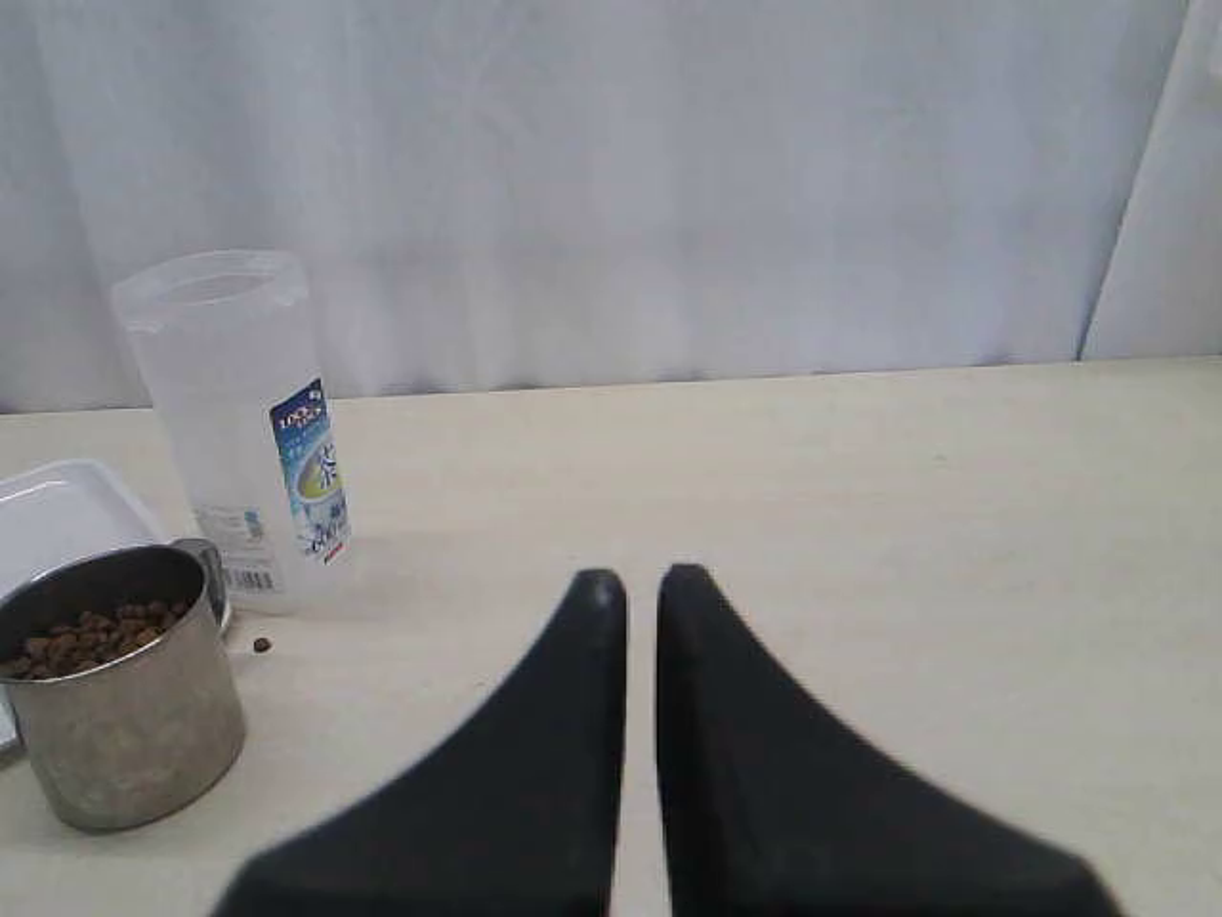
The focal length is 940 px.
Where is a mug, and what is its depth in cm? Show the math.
Position in the image: (128, 736)
Opposite edges: (100, 556), (142, 822)
Apparent size = sqrt((142 - 100)**2 + (822 - 556)**2) = 269 px
Actual size ~ 11.0 cm
Depth = focal length * actual size / apparent size = 940 * 11.0 / 269 = 38.4 cm
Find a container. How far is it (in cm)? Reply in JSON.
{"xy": [218, 325], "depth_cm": 41.5}
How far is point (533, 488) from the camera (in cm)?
59.0
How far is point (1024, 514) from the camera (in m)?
0.53
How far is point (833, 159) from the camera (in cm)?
64.7
